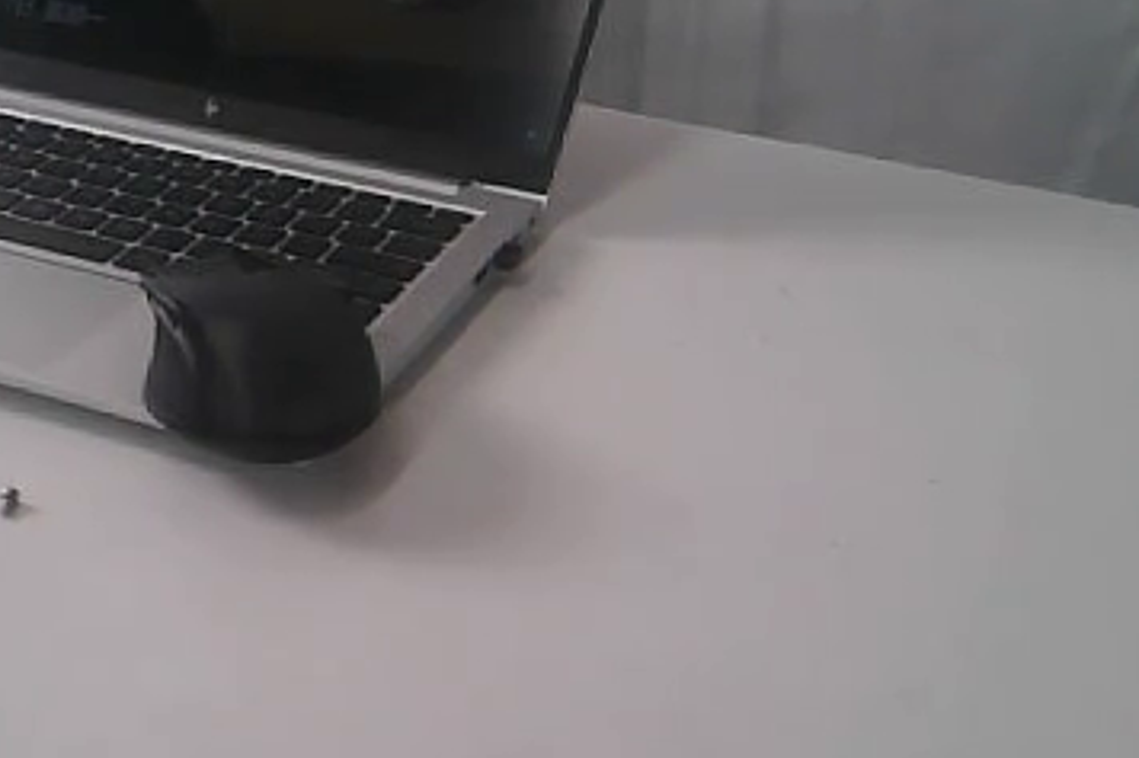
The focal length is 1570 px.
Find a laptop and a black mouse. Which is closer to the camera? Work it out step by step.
Laptop: at (289, 39), depth ≈ 63.8 cm
Black mouse: at (260, 375), depth ≈ 44.0 cm
Comparison: 44.0 < 63.8
Closer: black mouse
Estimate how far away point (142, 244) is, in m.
0.566
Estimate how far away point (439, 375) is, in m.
0.521
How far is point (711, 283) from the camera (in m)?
0.588
